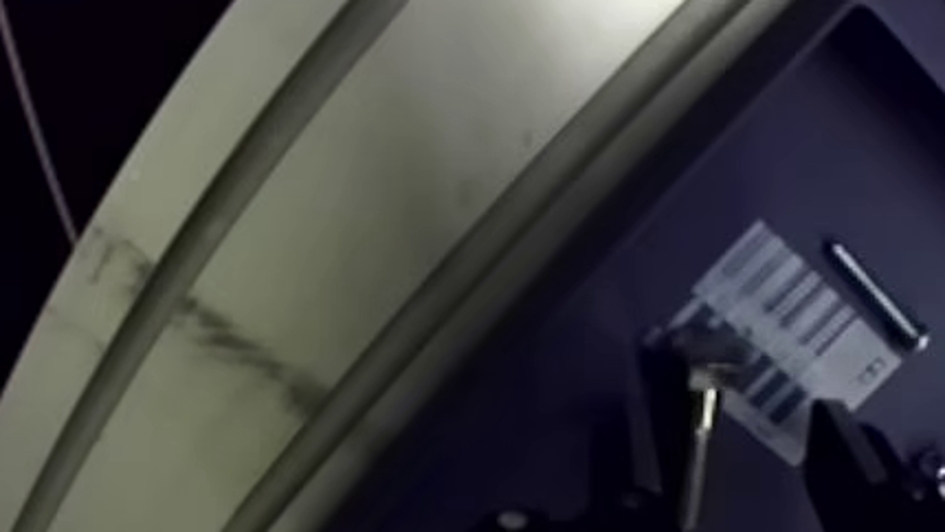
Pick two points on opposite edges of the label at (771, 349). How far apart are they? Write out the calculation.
Physical span ≈ 3.3 cm
Endpoints: (724, 397), (831, 290)
Span in pixels = √((831 - 724)² + (397 - 290)²) = 151 px
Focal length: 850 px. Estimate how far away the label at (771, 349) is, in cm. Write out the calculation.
Depth = focal length × physical span / span in pixels = 850 × 3.3 / 151 = 18.6 cm
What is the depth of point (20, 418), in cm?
18.3
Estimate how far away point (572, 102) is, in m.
0.163
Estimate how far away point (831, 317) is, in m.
0.177
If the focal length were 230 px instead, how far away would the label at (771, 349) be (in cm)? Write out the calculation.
Depth = focal length × physical span / span in pixels = 230 × 3.3 / 151 = 5.0 cm
